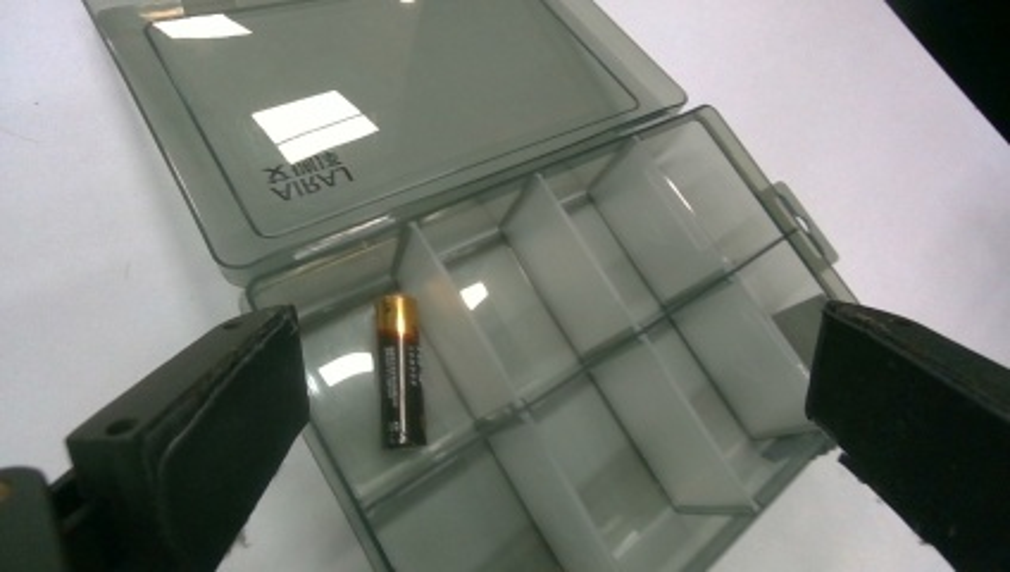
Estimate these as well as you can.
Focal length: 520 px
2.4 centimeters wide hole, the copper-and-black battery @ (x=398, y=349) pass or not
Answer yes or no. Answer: yes
